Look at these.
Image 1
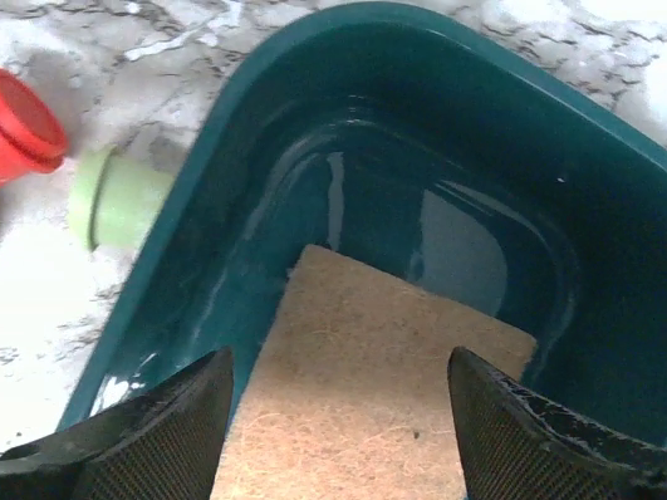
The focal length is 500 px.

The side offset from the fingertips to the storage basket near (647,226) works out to 11 centimetres to the right.
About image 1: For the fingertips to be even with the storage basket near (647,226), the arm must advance 5 centimetres.
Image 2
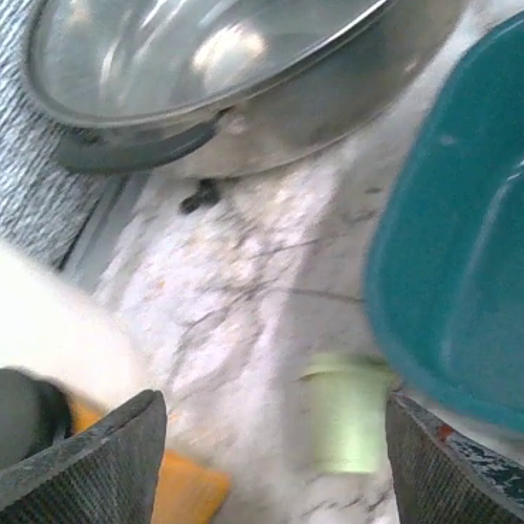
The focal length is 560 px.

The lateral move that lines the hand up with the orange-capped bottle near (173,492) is 3 centimetres to the left.
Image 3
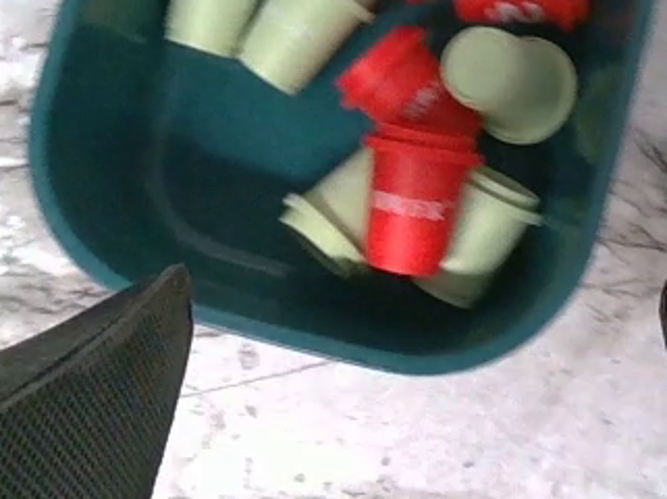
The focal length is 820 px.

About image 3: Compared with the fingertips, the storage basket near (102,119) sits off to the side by 10 centimetres to the left.
